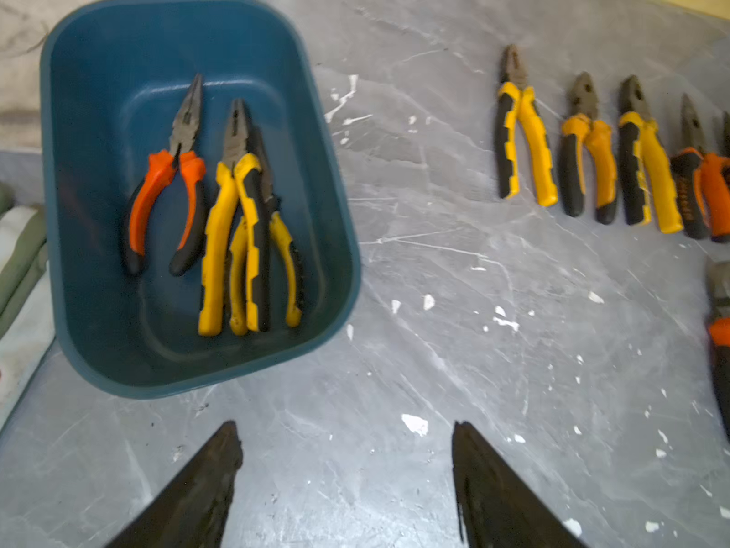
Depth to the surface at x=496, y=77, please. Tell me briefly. The surface at x=496, y=77 sits 34.1 cm from the camera.
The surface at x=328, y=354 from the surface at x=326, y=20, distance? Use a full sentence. A straight line from the surface at x=328, y=354 to the surface at x=326, y=20 would be 31.2 cm long.
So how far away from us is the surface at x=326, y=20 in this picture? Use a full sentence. In this image, the depth of the surface at x=326, y=20 is roughly 30.6 cm.
